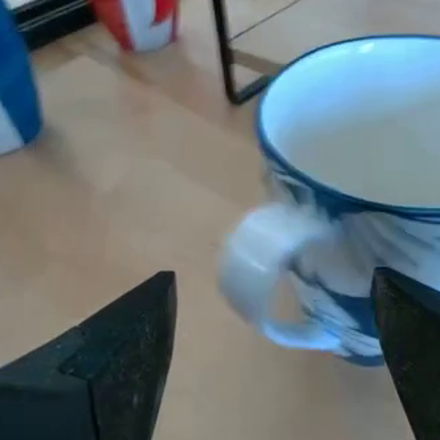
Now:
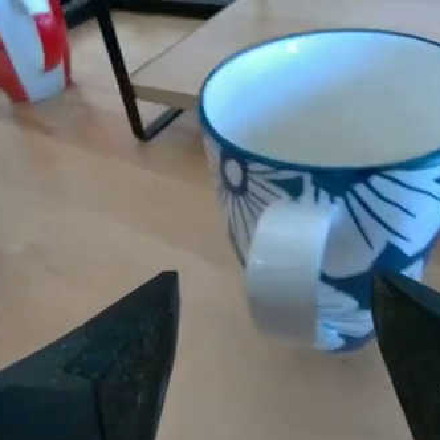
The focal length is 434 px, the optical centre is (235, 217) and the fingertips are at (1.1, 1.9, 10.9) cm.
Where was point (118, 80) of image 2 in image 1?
[219, 41]
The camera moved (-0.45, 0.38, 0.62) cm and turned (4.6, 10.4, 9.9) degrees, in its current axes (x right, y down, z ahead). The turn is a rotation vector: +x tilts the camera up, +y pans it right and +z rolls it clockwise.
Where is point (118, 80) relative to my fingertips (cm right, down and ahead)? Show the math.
Same point in image 1: (219, 41)
Lens distortion: small
Without the rotation = (219, 41) rotated by (-4.6, -10.4, -9.9) degrees = (113, 88)
Shift in y = 88 − 80 = 8 px, too small to triangulate
Estimated depth ≈ 28.3 cm
Right of the camera = (x − centre x) × depth / focal length = (118 − 235) × 28.3 / 434 = -7.6 cm
Down from the camera = (y − centre y) × depth / focal length = (80 − 217) × 28.3 / 434 = -8.9 cm
From the fingertips = (right, down, depth) − fingertips = (-7.6, -8.9, 28.3) − (1.1, 1.9, 10.9) = (-8.7, -10.8, 17.4) cm
Is that point where the fingertips would close? no
